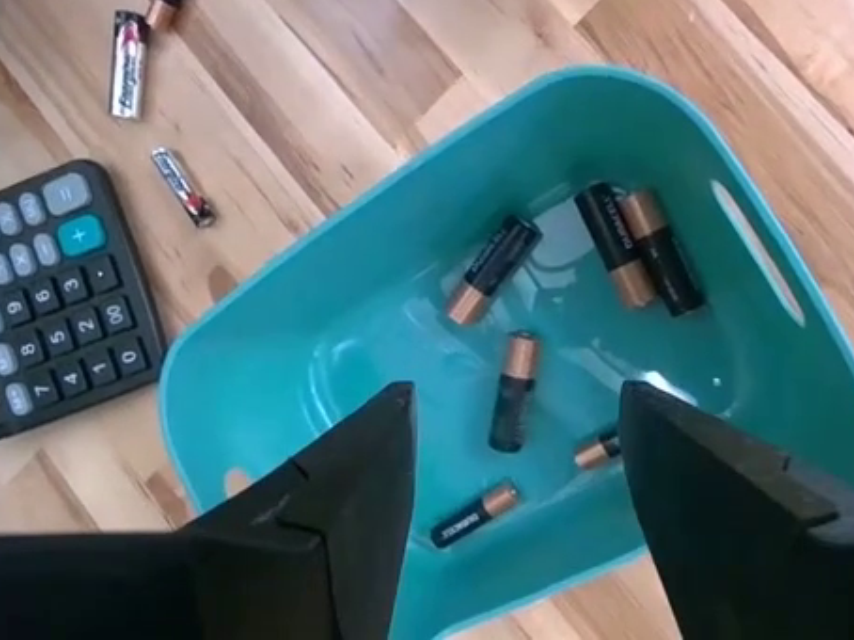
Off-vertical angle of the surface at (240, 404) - 9°
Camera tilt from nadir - 21°
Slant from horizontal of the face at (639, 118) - 76°
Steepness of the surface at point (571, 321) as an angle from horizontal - 2°
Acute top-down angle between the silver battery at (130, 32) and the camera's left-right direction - 81°
